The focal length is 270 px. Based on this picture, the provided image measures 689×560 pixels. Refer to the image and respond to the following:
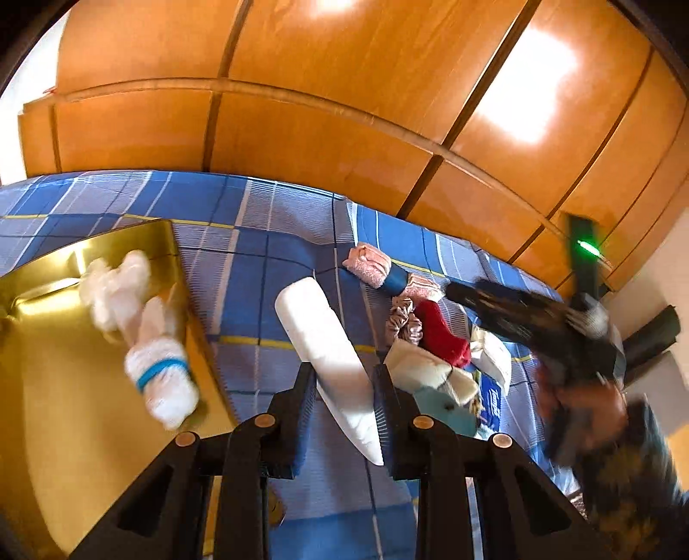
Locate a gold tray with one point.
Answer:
(52, 388)

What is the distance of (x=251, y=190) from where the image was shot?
0.35 metres

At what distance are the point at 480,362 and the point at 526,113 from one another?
451mm

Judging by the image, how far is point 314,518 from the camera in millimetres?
152

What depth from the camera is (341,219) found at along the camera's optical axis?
37.7 cm

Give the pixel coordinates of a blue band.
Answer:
(162, 365)

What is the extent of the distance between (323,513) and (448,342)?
20.5 cm

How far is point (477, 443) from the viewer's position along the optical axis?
69mm

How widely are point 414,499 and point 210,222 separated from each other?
1.242 ft

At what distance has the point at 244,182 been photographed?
35.3cm

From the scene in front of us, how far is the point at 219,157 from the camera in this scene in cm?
35.6

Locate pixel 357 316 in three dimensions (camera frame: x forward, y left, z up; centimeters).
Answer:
(28.0, -1.6, -1.7)

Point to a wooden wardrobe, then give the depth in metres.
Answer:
(345, 108), 0.322 metres

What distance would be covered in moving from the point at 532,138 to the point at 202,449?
62.0cm

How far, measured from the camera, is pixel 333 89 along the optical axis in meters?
0.29

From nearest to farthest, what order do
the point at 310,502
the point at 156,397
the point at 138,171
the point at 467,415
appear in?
the point at 156,397 → the point at 310,502 → the point at 467,415 → the point at 138,171

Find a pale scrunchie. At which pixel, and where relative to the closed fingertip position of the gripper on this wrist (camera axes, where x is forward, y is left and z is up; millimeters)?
(401, 323), offset (133, -59, 11)

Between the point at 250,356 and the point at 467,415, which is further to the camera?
the point at 250,356

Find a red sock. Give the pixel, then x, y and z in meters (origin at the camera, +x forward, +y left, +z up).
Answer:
[444,336], at (0.268, -0.109, -0.039)

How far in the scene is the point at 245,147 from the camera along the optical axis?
35.2cm

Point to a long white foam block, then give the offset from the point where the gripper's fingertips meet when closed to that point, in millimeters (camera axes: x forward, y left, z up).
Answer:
(319, 332), offset (-5, 11, 20)

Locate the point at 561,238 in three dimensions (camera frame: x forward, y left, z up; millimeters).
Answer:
(563, -644, 183)

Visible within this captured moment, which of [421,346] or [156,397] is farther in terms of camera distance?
[421,346]
